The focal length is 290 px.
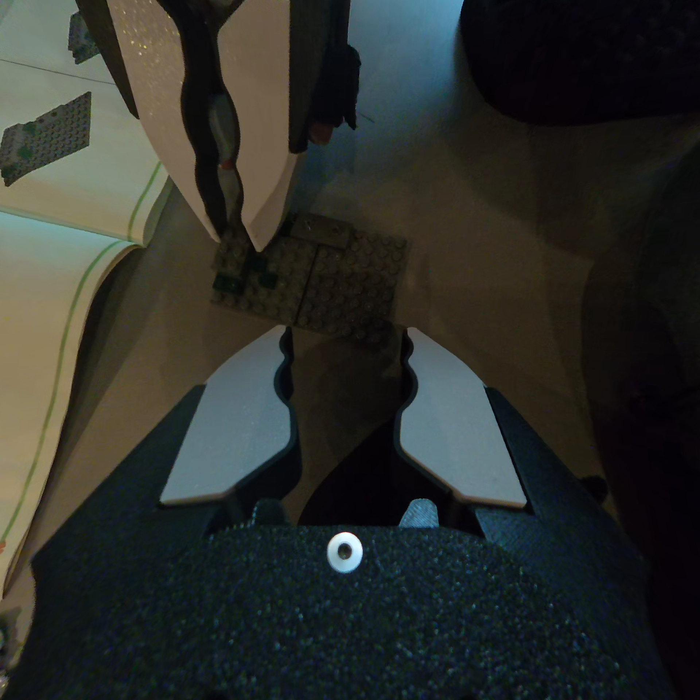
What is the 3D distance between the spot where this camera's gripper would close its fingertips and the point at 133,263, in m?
0.134

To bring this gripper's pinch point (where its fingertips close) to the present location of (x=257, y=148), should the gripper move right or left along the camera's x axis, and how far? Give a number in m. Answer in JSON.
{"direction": "left", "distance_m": 0.036}

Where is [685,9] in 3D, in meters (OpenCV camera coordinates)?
(0.192, -0.195, 0.168)

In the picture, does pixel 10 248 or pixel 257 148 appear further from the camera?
pixel 10 248

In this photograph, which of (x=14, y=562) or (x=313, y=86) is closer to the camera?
(x=313, y=86)

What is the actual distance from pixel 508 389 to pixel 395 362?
6.2 centimetres

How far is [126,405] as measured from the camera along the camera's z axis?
158mm

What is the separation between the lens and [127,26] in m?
0.103

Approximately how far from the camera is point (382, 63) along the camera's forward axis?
19.1cm

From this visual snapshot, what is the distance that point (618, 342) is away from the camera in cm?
15.9

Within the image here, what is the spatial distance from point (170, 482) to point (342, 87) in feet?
0.507

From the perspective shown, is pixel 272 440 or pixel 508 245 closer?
pixel 272 440

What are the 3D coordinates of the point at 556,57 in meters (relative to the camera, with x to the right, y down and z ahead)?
(0.116, -0.165, 0.166)

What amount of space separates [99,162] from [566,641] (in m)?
0.276

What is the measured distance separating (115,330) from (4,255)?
0.064 meters

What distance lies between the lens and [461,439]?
0.075 meters

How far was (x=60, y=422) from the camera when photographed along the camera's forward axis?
15.0cm

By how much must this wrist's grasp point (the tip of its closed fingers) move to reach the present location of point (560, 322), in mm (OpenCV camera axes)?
(117, -6, 17)

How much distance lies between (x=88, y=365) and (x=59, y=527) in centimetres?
7.9

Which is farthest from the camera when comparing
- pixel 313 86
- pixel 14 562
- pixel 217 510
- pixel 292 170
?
pixel 14 562

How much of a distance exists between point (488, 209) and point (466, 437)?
0.153 metres

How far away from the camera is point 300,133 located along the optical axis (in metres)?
0.112

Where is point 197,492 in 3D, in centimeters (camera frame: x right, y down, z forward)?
(-3.2, 3.0, 6.2)

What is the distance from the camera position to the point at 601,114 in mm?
175

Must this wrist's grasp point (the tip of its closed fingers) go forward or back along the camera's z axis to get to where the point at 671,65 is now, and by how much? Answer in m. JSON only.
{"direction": "forward", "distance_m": 0.019}

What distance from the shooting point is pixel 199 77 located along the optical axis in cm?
11.5

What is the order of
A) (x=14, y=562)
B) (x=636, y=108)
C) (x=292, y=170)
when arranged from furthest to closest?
(x=636, y=108) → (x=14, y=562) → (x=292, y=170)
